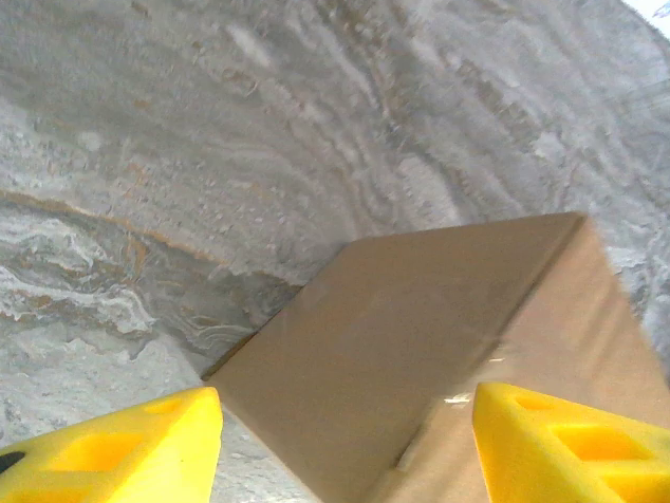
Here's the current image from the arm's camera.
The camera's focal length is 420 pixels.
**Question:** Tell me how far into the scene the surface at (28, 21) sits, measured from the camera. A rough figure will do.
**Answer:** 206 millimeters

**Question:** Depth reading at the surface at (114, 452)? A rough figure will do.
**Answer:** 71 millimeters

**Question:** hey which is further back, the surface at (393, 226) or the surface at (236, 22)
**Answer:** The surface at (393, 226)

